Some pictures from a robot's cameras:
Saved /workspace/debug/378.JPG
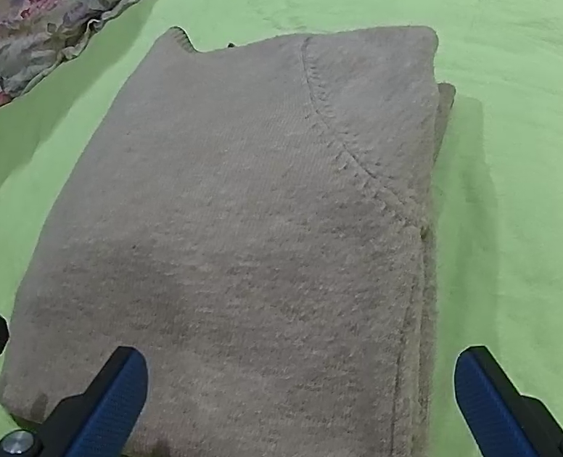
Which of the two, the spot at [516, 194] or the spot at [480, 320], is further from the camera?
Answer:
the spot at [516, 194]
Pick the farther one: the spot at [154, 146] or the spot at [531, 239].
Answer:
the spot at [154, 146]
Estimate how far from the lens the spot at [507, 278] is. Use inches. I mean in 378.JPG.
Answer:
7.8 inches
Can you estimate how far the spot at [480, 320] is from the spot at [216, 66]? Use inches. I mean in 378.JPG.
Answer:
9.4 inches
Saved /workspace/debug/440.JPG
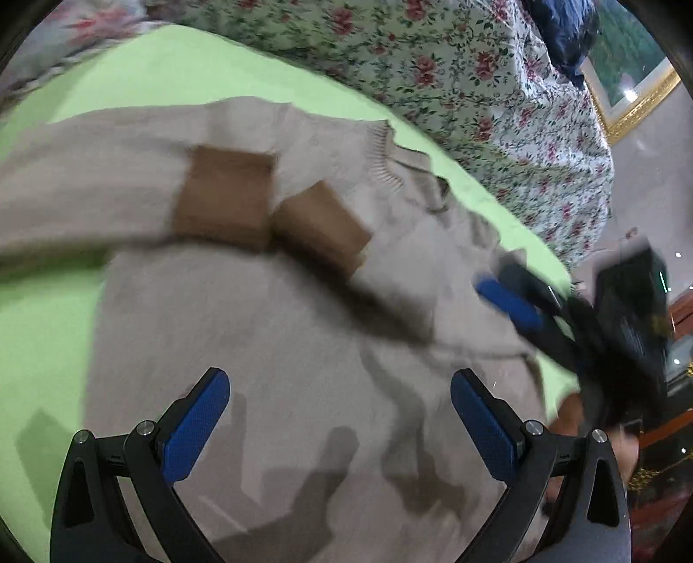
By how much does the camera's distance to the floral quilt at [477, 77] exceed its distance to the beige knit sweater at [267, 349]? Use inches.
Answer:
5.5 inches
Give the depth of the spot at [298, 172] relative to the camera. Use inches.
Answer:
8.4 inches
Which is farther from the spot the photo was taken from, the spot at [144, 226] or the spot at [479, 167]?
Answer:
the spot at [479, 167]
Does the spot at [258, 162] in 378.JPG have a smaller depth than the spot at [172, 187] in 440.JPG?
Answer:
no
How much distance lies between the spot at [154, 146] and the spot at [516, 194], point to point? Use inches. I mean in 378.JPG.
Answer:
8.0 inches
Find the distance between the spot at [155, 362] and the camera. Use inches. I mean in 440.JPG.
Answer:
4.4 inches
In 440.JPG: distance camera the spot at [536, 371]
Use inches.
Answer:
12.1 inches
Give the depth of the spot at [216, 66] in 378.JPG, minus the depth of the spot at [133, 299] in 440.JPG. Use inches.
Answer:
7.4 inches
